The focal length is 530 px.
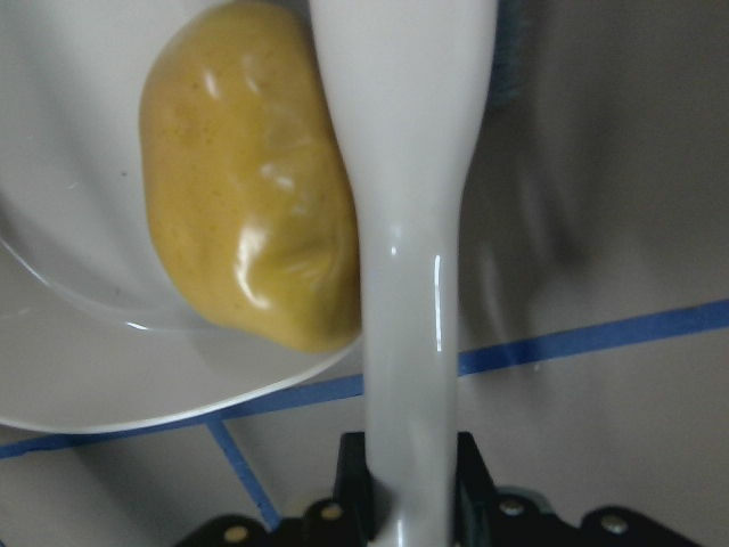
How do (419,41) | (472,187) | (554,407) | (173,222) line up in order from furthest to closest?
(554,407) → (472,187) → (173,222) → (419,41)

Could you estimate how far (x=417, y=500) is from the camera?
0.423 ft

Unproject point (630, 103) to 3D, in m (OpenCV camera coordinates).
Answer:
(0.073, -0.047, 0.145)

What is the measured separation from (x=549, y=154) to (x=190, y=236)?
105 millimetres

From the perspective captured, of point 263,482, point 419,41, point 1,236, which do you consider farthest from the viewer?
point 263,482

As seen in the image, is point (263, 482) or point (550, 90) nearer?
point (550, 90)

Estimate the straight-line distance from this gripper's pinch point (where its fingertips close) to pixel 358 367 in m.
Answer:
0.057

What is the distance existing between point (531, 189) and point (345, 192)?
65 mm

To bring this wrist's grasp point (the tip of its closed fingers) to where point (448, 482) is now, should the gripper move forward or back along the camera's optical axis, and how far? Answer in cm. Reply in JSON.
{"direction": "back", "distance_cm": 3.0}

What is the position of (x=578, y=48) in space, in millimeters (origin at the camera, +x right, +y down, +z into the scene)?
(57, -61, 143)

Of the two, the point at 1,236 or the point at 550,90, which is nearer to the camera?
the point at 550,90

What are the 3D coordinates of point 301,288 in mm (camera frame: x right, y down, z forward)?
(-16, 3, 132)

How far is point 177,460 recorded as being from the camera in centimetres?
26.8

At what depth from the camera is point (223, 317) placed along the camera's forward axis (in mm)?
147

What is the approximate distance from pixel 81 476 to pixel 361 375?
0.643ft

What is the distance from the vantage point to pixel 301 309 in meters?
0.133

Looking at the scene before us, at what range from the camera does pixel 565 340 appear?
181 mm

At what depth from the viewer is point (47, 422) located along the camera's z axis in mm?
190

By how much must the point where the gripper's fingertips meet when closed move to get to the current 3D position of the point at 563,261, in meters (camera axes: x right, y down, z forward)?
(0.051, -0.062, 0.009)

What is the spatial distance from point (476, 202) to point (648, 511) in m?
0.140

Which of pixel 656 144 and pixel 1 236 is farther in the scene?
pixel 1 236

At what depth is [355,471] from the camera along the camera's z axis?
13.4 cm

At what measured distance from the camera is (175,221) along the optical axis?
14.2 cm

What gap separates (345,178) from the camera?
0.424 ft

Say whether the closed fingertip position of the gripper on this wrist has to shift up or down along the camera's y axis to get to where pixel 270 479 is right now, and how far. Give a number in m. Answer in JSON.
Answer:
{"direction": "down", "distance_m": 0.041}

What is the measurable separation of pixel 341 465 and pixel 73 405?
12.1cm

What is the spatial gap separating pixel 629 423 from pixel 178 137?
176 mm
